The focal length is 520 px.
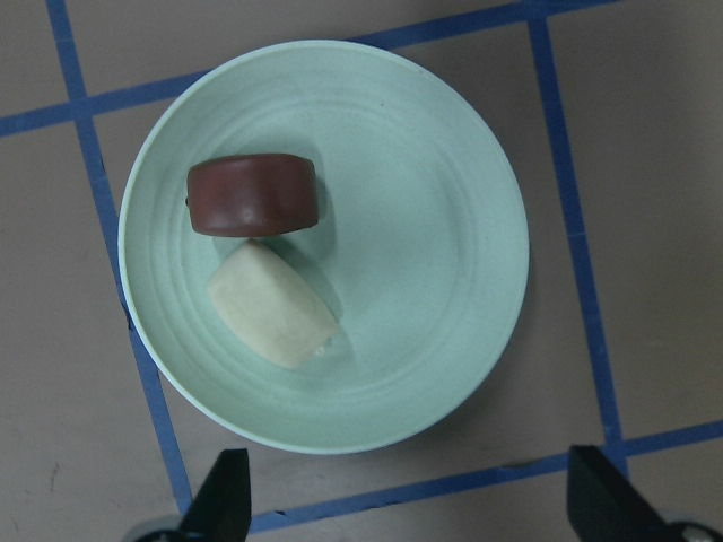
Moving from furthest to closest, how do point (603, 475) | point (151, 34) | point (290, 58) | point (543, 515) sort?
1. point (543, 515)
2. point (151, 34)
3. point (290, 58)
4. point (603, 475)

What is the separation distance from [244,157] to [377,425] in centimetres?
14.8

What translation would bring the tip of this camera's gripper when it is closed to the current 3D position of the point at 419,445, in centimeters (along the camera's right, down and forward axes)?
(1.7, 3.8, 12.7)

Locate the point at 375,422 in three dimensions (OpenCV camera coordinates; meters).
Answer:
(0.005, 0.079, 0.271)

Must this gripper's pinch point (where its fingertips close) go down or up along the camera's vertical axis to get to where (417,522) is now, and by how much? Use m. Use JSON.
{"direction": "down", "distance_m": 0.083}

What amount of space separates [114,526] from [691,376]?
1.083 feet

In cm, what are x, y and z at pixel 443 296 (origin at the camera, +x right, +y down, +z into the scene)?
(4.1, 1.4, 27.7)

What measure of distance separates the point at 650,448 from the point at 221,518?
0.839 feet

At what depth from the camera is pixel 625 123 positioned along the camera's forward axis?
0.882 feet

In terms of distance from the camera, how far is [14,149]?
0.274 metres

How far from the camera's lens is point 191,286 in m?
0.276

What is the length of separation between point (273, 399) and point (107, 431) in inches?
3.79

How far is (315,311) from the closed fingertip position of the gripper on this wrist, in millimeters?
109

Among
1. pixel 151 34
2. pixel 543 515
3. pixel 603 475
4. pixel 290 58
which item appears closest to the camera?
pixel 603 475

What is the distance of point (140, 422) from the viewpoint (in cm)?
28.8

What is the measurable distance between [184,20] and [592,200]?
0.230 metres

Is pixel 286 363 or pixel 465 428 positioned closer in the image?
pixel 286 363

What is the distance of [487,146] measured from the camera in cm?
24.9

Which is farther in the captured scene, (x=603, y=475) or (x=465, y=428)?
(x=465, y=428)

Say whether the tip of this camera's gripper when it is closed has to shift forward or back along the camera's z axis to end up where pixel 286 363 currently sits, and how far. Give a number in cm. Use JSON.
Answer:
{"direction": "forward", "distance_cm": 9.1}

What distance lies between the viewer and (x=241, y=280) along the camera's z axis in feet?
0.814

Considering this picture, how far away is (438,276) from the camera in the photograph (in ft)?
0.906

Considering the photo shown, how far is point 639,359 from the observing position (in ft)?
0.921

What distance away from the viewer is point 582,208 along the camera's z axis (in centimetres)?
27.3

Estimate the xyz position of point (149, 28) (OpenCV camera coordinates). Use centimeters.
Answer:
(-11.1, -12.4, 26.7)

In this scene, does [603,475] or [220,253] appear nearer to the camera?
[603,475]

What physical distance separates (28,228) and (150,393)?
0.360 feet
